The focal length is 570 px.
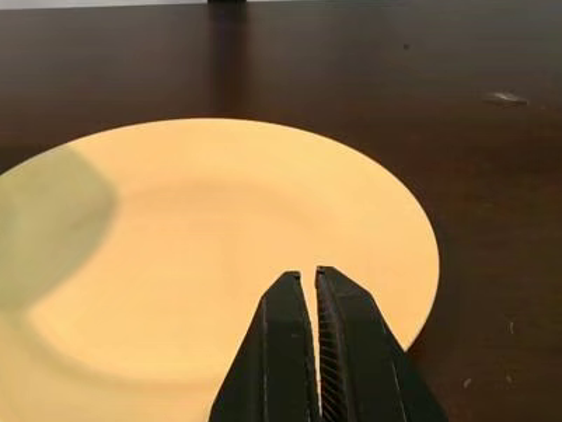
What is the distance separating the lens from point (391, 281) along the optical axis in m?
0.221

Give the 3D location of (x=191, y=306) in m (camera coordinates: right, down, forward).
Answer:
(-0.037, 0.039, 0.231)

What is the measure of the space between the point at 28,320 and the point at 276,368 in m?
0.173

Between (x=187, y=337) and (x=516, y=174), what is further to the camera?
(x=516, y=174)

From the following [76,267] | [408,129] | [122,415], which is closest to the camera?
[122,415]

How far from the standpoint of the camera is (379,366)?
77 mm

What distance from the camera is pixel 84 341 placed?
0.213 m

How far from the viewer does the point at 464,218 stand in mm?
288

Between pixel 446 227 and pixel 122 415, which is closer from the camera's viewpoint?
pixel 122 415

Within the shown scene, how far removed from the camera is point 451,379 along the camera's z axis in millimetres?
204

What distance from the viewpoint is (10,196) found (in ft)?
0.872

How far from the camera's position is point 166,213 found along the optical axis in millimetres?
280

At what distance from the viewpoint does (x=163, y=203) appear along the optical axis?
28.4 centimetres

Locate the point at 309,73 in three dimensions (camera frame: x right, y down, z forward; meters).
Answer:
(0.021, -0.107, 0.444)

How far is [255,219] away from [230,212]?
0.045ft

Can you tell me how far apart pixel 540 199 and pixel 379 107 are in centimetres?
13.4

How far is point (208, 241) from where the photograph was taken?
0.264 m

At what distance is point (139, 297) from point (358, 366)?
173mm

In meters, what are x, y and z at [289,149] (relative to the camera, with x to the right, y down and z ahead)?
(0.004, -0.033, 0.307)

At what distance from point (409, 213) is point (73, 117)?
0.821 ft

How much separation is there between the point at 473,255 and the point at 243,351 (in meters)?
0.203

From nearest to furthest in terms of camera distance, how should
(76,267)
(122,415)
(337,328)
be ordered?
(337,328), (122,415), (76,267)
